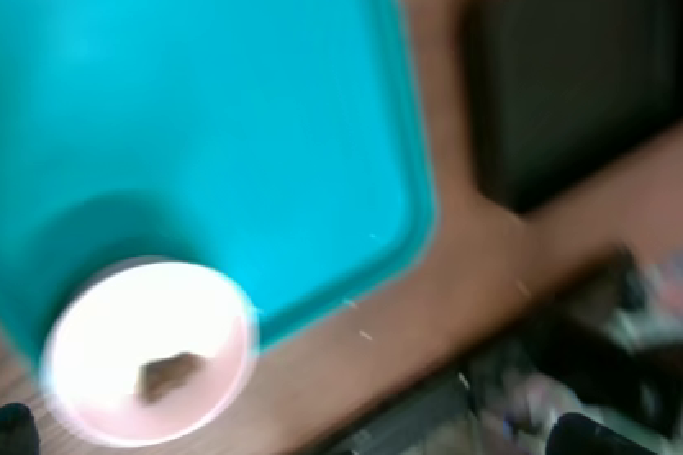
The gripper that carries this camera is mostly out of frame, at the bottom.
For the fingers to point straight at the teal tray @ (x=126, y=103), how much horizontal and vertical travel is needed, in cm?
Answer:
Needs 9.6cm left and 1.1cm up to point at the teal tray.
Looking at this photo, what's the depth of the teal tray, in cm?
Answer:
Depth: 30.5cm.
